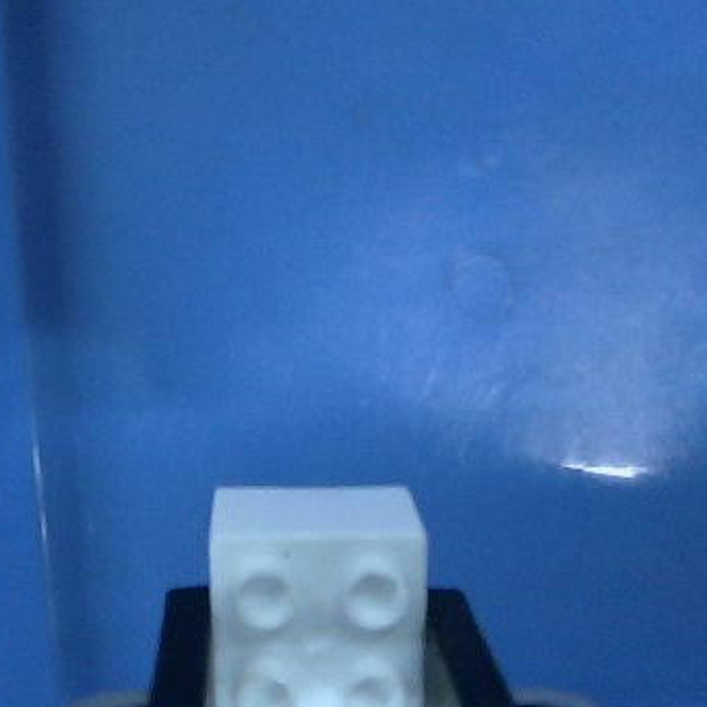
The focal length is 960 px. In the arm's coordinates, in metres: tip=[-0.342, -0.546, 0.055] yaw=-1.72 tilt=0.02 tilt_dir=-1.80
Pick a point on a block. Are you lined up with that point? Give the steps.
Block: pixel (319, 569)
Where the gripper would land: (323, 639)
Gap right in the image: about -0.002 m
Gap up in the image: about 0.018 m
Image right, in the arm's axes = (cos(yaw), sin(yaw)) = (cos(-1.72), sin(-1.72)) = (-0.149, -0.989)
Image up, in the arm's axes = (-sin(yaw), cos(yaw)) = (0.989, -0.149)
Move = gap right * image right + gap up * image up = -0.002 * (-0.149, -0.989) + 0.018 * (0.989, -0.149) = (0.018, -0.001) m
New position = tip + move = (-0.342, -0.546) + (0.018, -0.001) = (-0.324, -0.547) m
Distance to move = sqrt(0.018^2 + (-0.001)^2) = 0.018 m
Lined up (within 0.02 m)? 0.018 < 0.02, so yes
